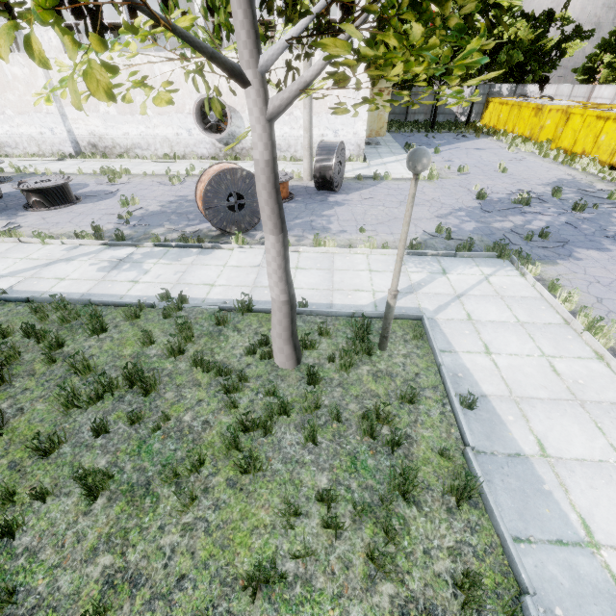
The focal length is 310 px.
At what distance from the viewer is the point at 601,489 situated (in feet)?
12.7

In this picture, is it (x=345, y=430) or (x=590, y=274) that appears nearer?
(x=345, y=430)

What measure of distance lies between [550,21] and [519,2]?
44.7 m

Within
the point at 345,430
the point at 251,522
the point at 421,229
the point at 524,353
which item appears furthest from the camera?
the point at 421,229

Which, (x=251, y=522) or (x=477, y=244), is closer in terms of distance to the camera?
(x=251, y=522)

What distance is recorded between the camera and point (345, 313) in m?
6.66

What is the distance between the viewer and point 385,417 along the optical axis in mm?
4504

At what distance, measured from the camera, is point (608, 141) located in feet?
58.0

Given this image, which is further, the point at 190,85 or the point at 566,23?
the point at 566,23

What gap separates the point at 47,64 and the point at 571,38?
48015 mm

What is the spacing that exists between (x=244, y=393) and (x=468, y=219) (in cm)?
1044

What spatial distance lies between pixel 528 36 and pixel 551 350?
42344mm

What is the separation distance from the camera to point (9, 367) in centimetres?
553

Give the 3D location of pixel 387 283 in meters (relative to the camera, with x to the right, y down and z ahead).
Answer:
(2.02, -0.62, 7.83)

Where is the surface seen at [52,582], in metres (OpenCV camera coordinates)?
(-2.64, 2.84, 3.18)

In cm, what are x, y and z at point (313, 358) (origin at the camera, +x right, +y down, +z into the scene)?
(10, 94, 573)

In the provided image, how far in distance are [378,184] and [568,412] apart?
13033mm

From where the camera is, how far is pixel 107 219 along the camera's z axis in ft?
37.6

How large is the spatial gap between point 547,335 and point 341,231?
21.3 feet

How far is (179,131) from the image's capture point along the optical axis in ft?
62.5

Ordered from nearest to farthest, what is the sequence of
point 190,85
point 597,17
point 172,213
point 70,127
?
point 172,213 → point 190,85 → point 70,127 → point 597,17

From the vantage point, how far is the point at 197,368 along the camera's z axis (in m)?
5.54

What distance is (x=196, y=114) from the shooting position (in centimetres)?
1811
